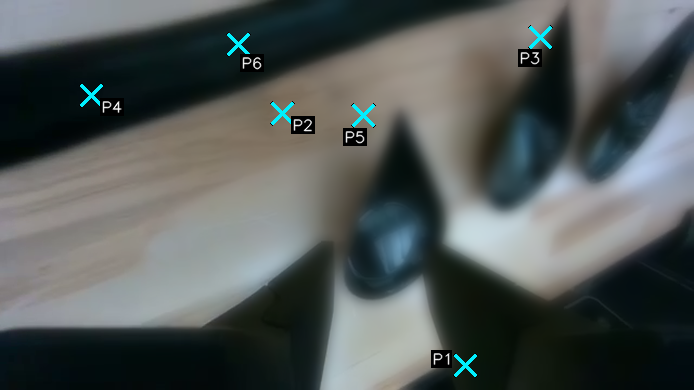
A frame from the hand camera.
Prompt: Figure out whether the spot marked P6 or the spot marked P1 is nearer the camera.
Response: The spot marked P1

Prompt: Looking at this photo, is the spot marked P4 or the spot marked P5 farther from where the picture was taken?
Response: The spot marked P5

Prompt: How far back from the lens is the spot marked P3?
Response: 14.5 cm

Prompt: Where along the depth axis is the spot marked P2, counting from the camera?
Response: 11.4 cm

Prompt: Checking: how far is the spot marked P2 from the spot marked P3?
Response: 11.3 cm

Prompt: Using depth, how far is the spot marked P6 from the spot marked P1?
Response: 10.2 cm

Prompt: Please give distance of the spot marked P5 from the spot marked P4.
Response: 8.1 cm

